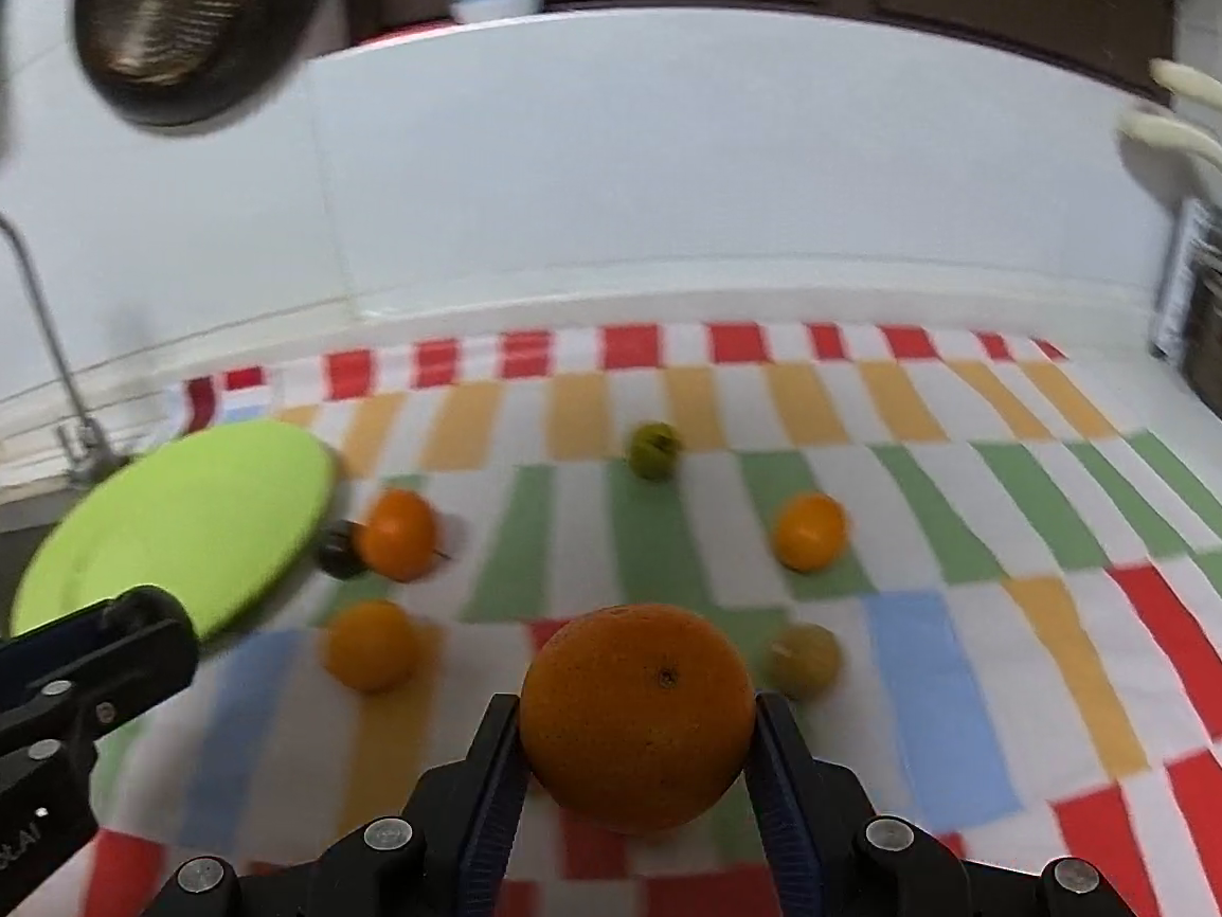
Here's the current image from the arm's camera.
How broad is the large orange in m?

0.039

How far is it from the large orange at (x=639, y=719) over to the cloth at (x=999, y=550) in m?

0.254

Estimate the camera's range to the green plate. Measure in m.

0.316

